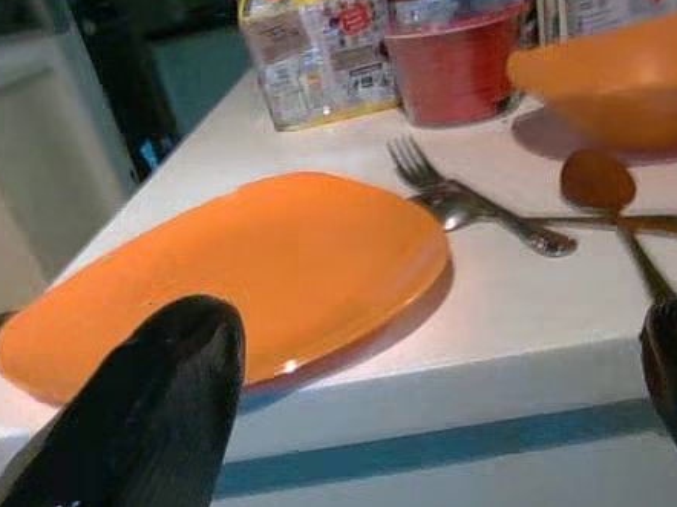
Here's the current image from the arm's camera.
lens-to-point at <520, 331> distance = 9.9 in.
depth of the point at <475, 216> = 13.6 in.
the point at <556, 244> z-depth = 11.8 in.
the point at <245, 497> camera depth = 11.5 in.
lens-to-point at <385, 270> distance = 12.0 in.
